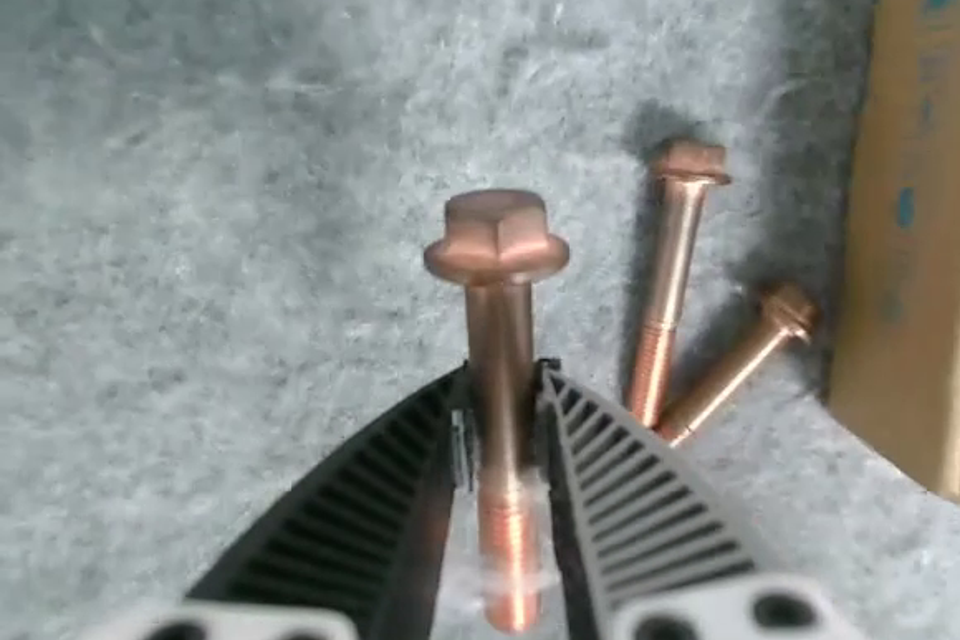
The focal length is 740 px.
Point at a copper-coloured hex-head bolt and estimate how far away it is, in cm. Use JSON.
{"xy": [689, 164], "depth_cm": 18.1}
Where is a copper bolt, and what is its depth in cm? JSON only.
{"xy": [788, 313], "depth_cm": 18.9}
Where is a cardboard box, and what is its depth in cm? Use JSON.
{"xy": [947, 391], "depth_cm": 15.6}
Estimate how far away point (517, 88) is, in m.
0.19
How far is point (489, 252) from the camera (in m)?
0.12
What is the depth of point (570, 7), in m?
0.18
